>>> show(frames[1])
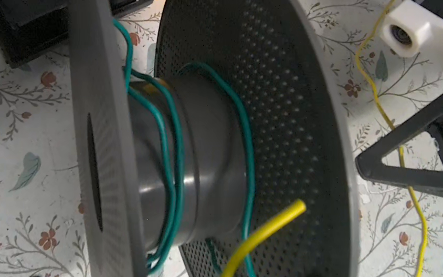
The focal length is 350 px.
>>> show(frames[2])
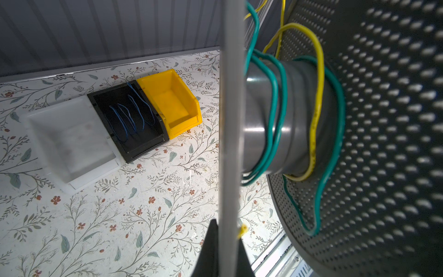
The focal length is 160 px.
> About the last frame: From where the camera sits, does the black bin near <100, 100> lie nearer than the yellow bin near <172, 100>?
yes
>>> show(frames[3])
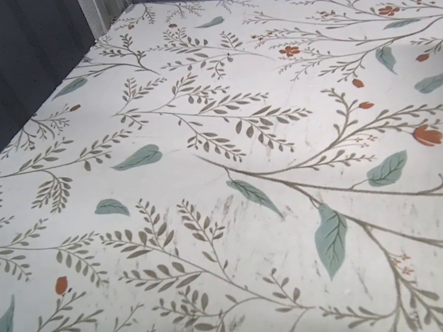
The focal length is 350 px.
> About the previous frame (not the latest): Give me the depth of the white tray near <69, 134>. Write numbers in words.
forty centimetres
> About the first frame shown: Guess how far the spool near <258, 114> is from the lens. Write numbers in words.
fifteen centimetres
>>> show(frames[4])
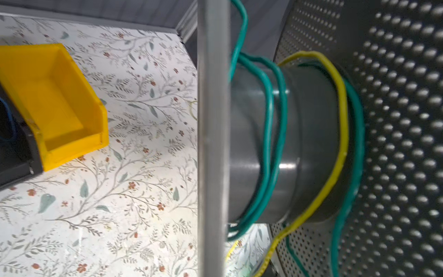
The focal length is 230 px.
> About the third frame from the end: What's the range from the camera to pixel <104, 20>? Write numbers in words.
forty-five centimetres
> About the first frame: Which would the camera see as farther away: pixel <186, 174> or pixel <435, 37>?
pixel <435, 37>
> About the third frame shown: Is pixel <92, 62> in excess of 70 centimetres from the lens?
no
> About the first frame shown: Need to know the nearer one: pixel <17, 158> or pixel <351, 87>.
pixel <17, 158>
